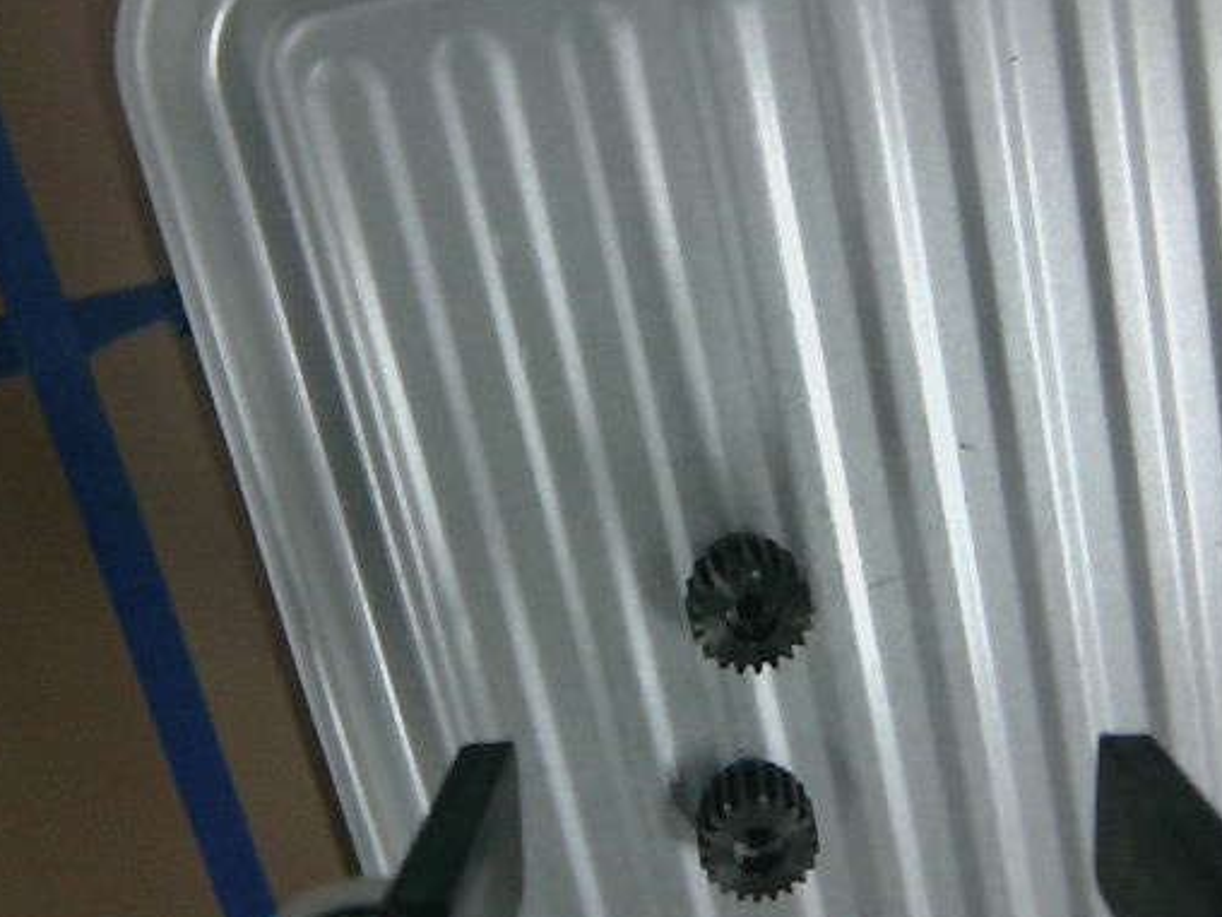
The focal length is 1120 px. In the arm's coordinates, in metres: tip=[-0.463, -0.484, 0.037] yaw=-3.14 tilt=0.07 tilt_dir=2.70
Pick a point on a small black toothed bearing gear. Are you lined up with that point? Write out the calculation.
Small black toothed bearing gear: pixel (758, 845)
Where the gripper would land: (768, 657)
Offset right in the image ≈ -0.003 m
Offset up in the image ≈ -0.033 m
Image right, in the arm's axes = (cos(yaw), sin(yaw)) = (cos(-3.14), sin(-3.14)) = (-1.000, -0.002)
Image up, in the arm's axes = (-sin(yaw), cos(yaw)) = (0.002, -1.000)
Move = offset right · image right + offset up · image up = -0.003 · (-1.000, -0.002) + (-0.033) · (0.002, -1.000) = (0.003, 0.033) m
New position = tip + move = (-0.463, -0.484) + (0.003, 0.033) = (-0.460, -0.451) m
Length of the move = √(0.003² + 0.033²) = 0.033 m
Lined up (within 0.02 m)? 0.033 ≥ 0.02, so no
